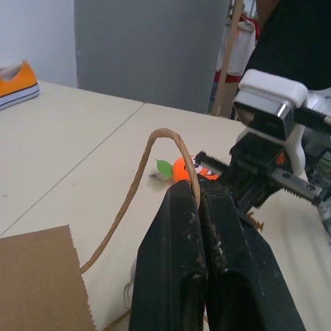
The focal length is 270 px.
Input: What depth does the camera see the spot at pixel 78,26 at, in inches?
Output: Approximately 37.6 in.
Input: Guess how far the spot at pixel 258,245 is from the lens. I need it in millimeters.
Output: 64 mm.
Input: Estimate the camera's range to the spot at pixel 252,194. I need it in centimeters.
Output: It's 21.4 cm away.
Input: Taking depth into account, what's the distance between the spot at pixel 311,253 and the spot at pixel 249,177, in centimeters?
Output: Around 19.8 cm, point to point.
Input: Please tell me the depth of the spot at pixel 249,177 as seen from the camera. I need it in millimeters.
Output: The depth is 216 mm.
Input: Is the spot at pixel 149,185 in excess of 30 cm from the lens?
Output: Yes
